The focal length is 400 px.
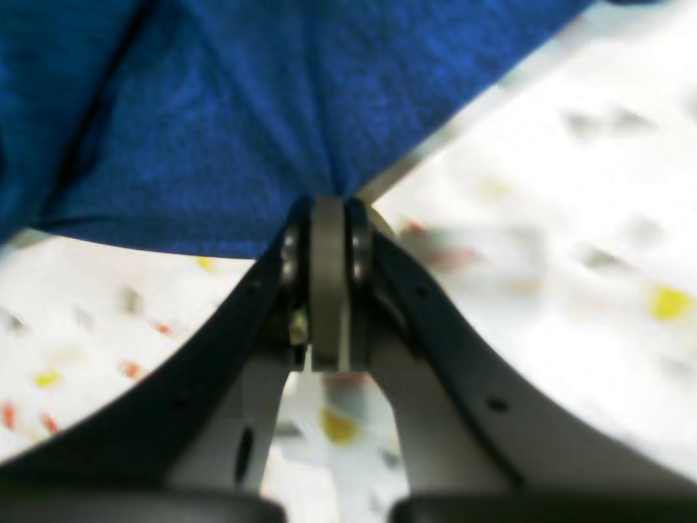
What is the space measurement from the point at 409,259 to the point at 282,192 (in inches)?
1.76

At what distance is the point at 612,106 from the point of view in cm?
10.1

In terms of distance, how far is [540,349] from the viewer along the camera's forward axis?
116mm

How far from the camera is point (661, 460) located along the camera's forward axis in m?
0.117

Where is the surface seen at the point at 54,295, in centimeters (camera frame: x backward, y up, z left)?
(-13.8, -1.2, 10.5)

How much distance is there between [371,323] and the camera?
0.303 ft

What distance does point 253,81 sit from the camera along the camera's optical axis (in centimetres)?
10.5

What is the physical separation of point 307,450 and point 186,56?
131 mm

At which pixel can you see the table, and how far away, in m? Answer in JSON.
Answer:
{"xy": [596, 253], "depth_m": 0.108}

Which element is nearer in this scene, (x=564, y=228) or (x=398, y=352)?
(x=398, y=352)

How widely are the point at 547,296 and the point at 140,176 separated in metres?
0.127

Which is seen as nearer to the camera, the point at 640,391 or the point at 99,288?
the point at 640,391

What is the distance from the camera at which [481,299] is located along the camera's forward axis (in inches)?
4.54

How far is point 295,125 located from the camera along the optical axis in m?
0.107

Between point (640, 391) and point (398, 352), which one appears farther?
point (640, 391)

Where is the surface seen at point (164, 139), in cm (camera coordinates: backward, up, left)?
(-12.2, 3.8, 5.7)

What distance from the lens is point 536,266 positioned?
0.111m

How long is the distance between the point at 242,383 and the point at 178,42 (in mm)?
104

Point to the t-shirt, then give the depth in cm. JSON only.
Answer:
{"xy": [198, 110], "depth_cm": 11.8}
